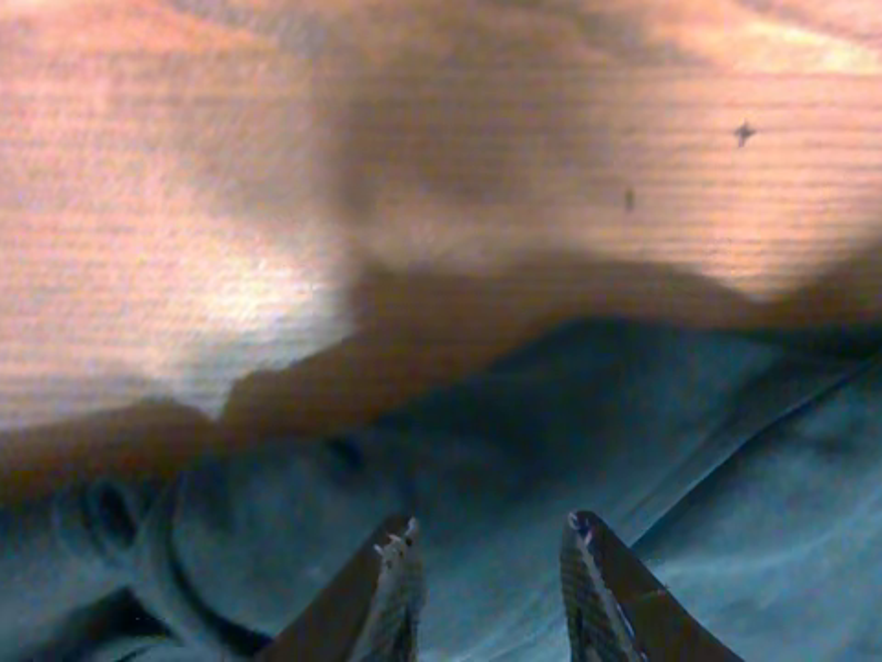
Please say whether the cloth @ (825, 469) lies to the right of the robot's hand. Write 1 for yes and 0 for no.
1
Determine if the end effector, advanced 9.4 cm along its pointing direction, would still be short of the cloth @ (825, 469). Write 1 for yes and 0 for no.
0
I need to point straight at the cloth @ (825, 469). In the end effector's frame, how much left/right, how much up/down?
9.1 cm to the right and 3.2 cm down
